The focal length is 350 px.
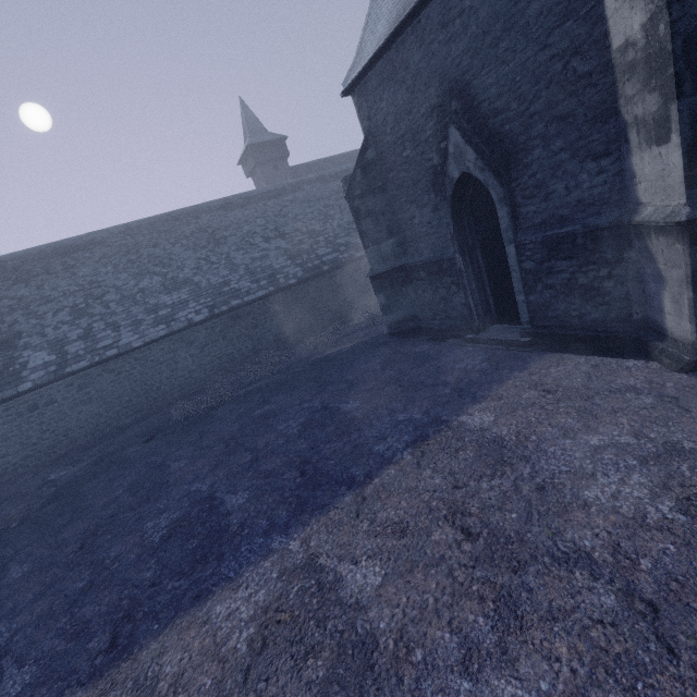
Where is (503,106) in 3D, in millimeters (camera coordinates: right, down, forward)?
(3037, -4742, 6820)

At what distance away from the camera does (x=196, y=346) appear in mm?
16016

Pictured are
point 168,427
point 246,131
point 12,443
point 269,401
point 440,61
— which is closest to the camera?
point 440,61

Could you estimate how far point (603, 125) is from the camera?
18.6 ft

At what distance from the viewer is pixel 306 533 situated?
5.07 metres

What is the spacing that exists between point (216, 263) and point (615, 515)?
18573mm

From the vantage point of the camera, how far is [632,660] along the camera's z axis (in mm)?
2625

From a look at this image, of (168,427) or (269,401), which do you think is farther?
(168,427)

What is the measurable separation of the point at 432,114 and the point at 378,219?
3.25 meters

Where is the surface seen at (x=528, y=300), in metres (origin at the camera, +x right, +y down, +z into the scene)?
(4.07, -1.09, 7.87)

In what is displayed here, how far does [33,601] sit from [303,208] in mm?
21122

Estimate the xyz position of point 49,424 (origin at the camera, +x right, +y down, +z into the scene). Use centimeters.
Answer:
(-1182, 299, 1378)

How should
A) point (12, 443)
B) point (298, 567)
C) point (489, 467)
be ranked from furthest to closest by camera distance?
point (12, 443) > point (489, 467) > point (298, 567)

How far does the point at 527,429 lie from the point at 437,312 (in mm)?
5716

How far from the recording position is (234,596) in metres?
4.47

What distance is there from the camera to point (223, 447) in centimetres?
900

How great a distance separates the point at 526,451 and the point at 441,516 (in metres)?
1.63

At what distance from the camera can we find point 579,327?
23.4 feet

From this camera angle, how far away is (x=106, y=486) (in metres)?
9.33

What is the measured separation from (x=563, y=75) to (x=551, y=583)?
24.4ft

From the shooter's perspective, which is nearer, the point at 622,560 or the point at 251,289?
the point at 622,560

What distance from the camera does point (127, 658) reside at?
4.18 metres

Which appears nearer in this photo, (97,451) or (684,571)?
(684,571)
